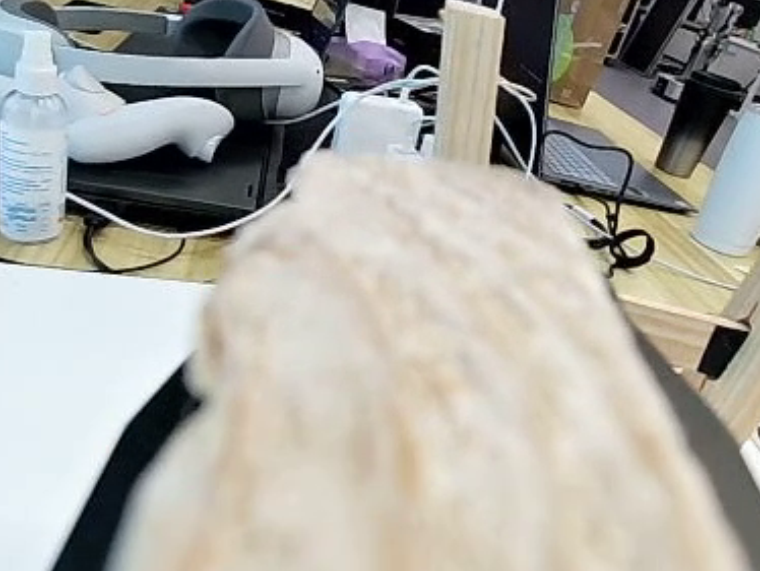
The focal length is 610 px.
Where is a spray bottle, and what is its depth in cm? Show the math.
Location: (31, 153)
Edges: (31, 33), (31, 242)
Size in pixels = 242 - 33 = 209 px
Actual size ≈ 13.2 cm
Distance = focal length * actual size / size in pixels = 610 * 13.2 / 209 = 38.5 cm
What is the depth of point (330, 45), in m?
0.963
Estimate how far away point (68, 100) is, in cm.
46.0
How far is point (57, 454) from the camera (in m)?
0.273
